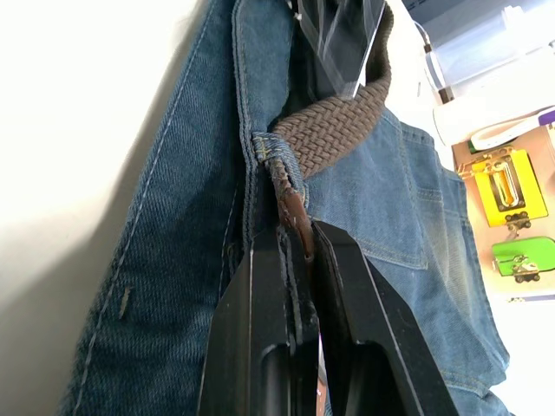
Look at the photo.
Measured in 3D, the distance from the surface at (86, 281) to the surface at (161, 92) is 7.3 centimetres.
Relative to the camera, the surface at (145, 162) sits at a depth of 11.3 centimetres.
The camera is separated from the surface at (245, 181) by 12.2 centimetres.
The image puts the surface at (86, 281) at a depth of 9.0 centimetres.
From the lens, the surface at (161, 92) is about 12.8 centimetres away.
Of the surface at (142, 132) and the surface at (375, 167), the one farther from the camera is the surface at (375, 167).
The straight-line distance between the surface at (245, 181) and the surface at (79, 340) is 6.8 centimetres.
